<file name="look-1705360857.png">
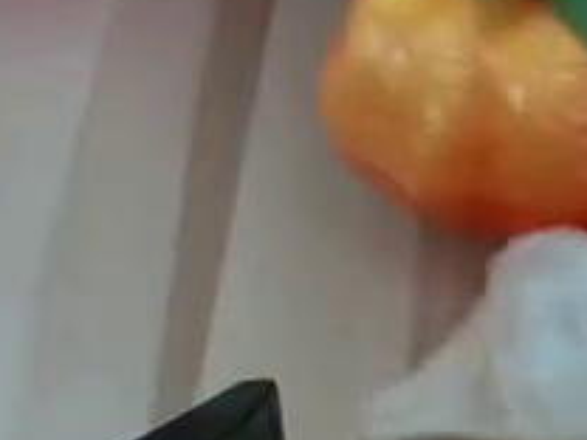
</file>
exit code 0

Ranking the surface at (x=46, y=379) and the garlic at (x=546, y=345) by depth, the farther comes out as the surface at (x=46, y=379).
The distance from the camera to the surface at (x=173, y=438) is 9 cm.
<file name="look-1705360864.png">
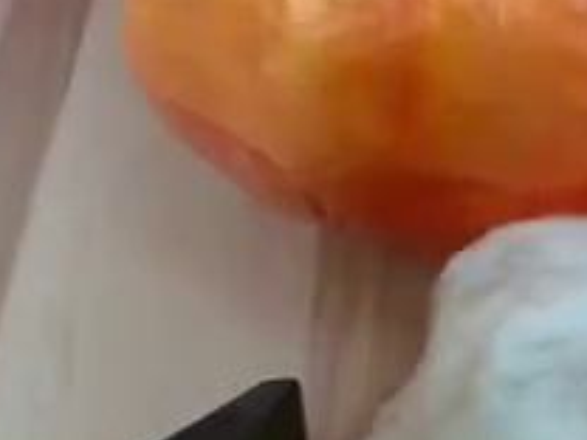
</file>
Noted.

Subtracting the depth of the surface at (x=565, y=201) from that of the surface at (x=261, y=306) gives 4 cm.
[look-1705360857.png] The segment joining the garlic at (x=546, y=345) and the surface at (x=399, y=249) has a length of 6 cm.
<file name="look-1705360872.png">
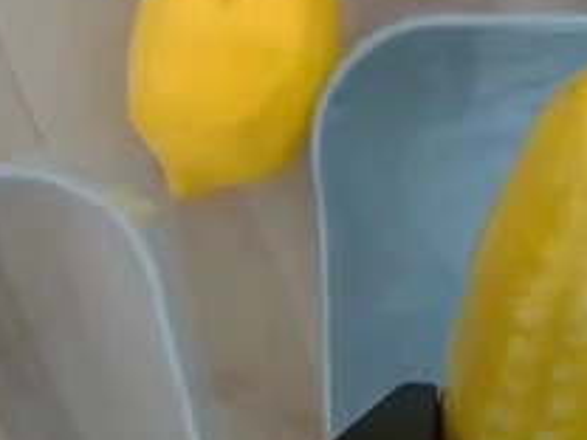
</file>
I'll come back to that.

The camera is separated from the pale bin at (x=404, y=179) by 25 cm.
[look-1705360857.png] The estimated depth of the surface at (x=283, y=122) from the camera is 23 cm.
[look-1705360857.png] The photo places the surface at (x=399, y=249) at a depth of 21 cm.
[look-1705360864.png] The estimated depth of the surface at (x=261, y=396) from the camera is 10 cm.
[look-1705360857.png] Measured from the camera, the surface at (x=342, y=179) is 22 cm away.
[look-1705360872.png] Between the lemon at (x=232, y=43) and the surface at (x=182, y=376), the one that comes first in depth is the lemon at (x=232, y=43).
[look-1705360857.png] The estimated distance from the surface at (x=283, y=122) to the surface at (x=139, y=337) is 6 cm.
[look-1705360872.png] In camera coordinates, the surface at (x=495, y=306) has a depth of 9 cm.
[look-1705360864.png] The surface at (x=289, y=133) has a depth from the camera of 10 cm.
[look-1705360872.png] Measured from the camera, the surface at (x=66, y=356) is 26 cm away.
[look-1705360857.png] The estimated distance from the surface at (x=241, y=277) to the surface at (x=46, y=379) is 5 cm.
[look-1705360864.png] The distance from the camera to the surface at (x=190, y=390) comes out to 13 cm.
